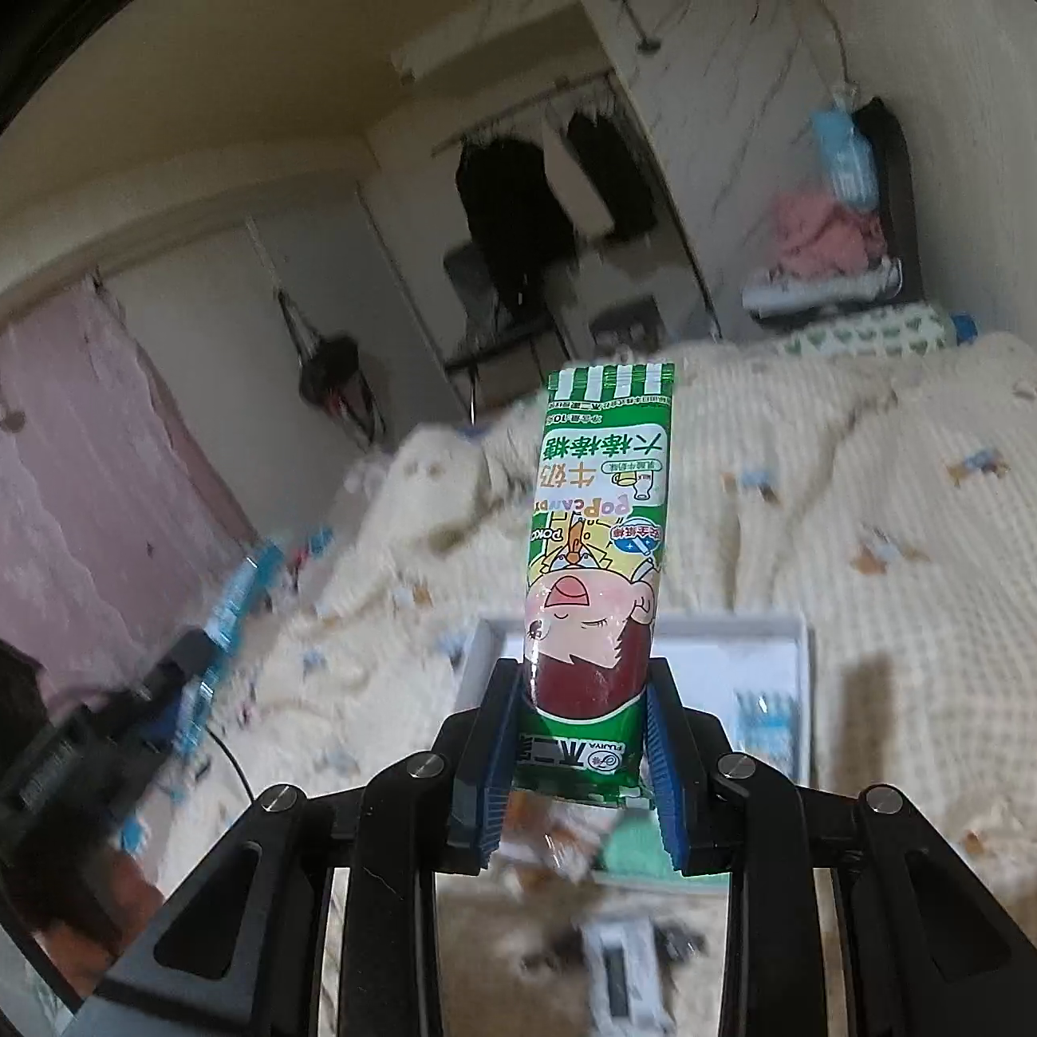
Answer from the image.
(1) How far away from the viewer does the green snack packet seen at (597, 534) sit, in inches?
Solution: The range from the camera to the green snack packet seen at (597, 534) is 4.6 in.
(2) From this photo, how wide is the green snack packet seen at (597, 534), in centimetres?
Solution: Width-wise, the green snack packet seen at (597, 534) comes in at 3.1 cm.
